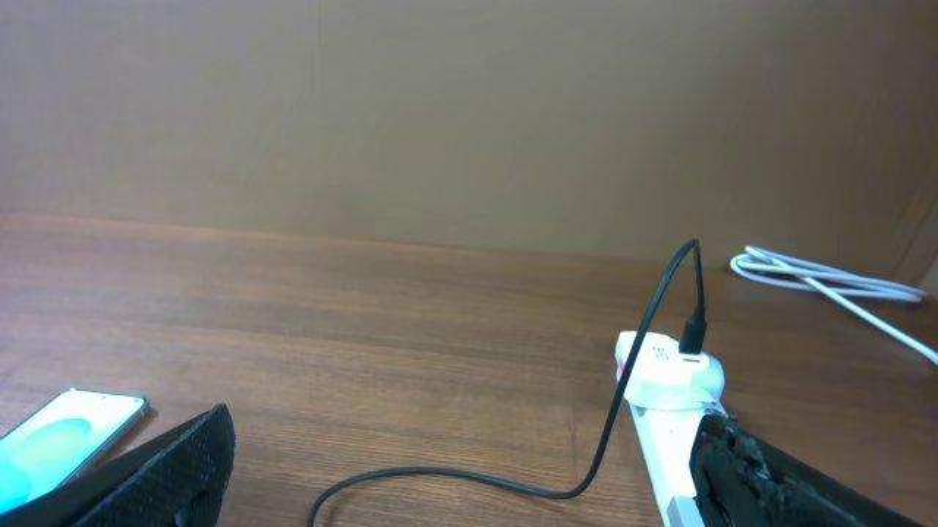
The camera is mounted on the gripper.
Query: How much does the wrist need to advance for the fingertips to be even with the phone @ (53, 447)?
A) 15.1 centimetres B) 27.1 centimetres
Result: A
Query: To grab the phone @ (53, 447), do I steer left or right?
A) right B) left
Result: B
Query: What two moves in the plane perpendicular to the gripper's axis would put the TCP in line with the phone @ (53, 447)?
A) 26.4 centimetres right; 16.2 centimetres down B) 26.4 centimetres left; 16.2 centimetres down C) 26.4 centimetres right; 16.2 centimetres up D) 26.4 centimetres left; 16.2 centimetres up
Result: B
